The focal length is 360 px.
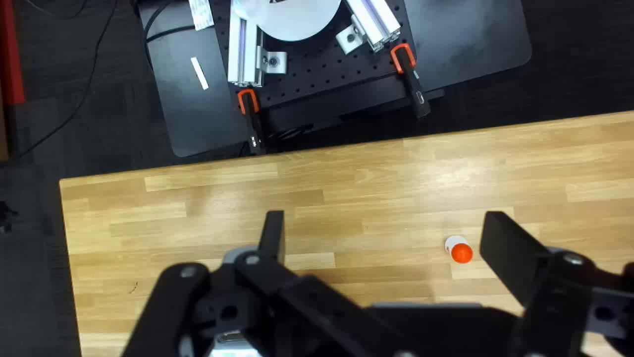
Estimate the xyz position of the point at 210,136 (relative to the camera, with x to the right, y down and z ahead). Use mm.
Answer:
(-190, -79, 645)

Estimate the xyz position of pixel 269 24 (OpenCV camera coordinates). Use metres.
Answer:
(-0.075, -0.243, 0.568)

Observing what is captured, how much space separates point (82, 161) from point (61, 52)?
1.613ft

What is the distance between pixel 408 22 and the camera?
0.563 metres

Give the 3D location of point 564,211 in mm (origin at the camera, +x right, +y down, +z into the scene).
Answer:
(369, 47, 542)

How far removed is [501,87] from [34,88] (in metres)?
1.971

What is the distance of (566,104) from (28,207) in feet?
7.511

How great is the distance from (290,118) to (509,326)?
1.794 ft

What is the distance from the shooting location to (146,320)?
0.088 m

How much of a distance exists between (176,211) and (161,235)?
5.5 cm

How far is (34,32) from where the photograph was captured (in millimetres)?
1637

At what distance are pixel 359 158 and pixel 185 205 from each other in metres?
0.329

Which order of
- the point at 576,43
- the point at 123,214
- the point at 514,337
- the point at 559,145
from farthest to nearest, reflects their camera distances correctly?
the point at 576,43
the point at 123,214
the point at 559,145
the point at 514,337

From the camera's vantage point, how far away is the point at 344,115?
60.2 centimetres

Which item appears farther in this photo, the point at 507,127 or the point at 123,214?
the point at 123,214

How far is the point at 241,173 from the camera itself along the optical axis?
64.0cm

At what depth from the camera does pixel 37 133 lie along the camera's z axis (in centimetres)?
167.0

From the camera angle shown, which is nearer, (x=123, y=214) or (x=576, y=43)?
(x=123, y=214)

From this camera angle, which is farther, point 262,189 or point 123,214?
point 123,214

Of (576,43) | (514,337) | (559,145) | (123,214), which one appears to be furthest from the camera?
(576,43)

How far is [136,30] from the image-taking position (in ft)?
5.090

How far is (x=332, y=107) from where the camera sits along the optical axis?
594 mm

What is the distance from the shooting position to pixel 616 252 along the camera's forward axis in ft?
1.744
